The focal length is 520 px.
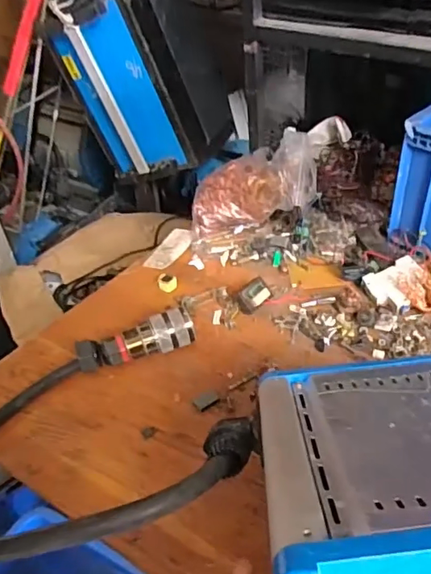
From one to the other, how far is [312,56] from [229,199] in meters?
0.934

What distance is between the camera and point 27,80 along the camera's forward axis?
140.4 cm

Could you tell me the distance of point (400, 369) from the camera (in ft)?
1.375

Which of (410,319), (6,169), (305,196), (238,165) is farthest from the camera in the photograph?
(6,169)

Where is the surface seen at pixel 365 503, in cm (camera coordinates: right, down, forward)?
(7.8, 11.3, 25.4)

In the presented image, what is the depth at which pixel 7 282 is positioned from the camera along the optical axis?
1.150m

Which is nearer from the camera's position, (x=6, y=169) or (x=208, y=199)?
(x=208, y=199)

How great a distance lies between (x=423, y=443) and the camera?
0.309m

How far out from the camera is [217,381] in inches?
23.56

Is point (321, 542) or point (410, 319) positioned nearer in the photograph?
point (321, 542)

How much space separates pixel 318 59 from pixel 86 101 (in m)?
0.662

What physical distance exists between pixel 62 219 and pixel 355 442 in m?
1.322

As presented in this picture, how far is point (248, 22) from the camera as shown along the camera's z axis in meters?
1.088

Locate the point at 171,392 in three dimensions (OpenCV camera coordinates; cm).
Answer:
(-4.7, 12.1, 58.8)

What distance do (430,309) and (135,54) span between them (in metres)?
0.892

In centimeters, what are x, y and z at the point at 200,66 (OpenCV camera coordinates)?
(-2.9, -54.4, 137.9)

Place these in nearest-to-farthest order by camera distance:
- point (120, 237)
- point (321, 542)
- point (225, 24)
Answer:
point (321, 542) < point (120, 237) < point (225, 24)

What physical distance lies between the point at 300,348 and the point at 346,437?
296 mm

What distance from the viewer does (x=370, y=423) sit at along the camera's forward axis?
1.126 ft

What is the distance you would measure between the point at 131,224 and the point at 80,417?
813mm

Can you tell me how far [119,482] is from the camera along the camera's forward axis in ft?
1.653

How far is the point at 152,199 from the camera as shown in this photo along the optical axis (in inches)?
60.98
